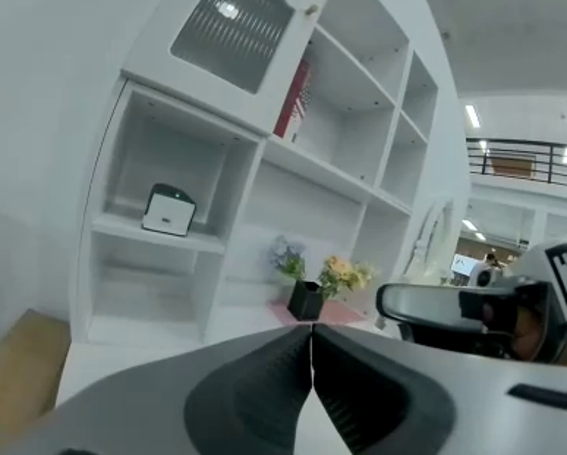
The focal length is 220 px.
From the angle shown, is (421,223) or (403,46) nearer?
(403,46)

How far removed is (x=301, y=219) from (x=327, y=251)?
0.220 metres

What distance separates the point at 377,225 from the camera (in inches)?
37.58

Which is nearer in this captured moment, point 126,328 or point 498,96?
point 126,328

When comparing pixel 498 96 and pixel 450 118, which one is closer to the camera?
pixel 450 118

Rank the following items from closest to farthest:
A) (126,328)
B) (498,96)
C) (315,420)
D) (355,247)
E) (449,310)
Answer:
(449,310)
(315,420)
(126,328)
(355,247)
(498,96)

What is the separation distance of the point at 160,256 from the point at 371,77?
821 millimetres

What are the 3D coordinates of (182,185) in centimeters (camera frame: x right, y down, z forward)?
(-28.7, -11.6, 60.0)

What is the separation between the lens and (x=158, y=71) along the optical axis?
0.304 metres

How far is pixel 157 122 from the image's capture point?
0.504 metres

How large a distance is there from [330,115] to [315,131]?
0.099 meters

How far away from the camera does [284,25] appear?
14.98 inches

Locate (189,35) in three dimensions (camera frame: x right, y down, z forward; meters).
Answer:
(-0.177, -0.337, 0.309)

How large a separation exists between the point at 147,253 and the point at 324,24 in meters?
1.042

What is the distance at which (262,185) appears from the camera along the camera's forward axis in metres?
0.747

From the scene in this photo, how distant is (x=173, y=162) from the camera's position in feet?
1.877

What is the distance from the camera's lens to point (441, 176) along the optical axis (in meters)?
1.420

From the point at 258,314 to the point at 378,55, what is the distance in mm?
1121

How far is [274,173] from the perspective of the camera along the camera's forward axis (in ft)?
2.482

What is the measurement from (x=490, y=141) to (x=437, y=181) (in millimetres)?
3452

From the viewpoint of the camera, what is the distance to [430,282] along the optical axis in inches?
63.10

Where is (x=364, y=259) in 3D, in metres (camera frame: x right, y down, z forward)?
(0.375, 0.150, 0.982)

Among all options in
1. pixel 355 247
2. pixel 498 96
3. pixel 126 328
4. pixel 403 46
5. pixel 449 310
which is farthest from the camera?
pixel 498 96
